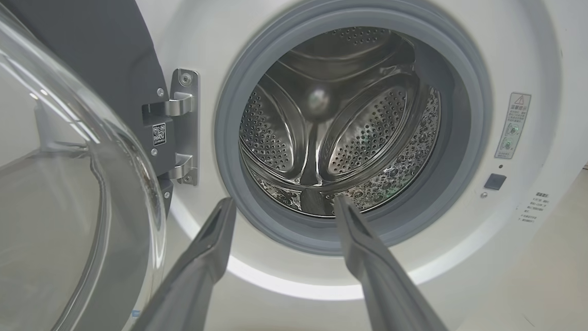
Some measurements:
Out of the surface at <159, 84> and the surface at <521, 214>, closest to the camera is the surface at <159, 84>.
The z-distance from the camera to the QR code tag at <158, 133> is 21.9 cm.
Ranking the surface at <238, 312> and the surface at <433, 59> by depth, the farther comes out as the surface at <238, 312>.
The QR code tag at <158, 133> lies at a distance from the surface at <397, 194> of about 32.9 cm.
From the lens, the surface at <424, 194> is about 34.8 cm away.
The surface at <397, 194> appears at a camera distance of 38.2 cm.
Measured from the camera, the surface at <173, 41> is 21.3 cm away.
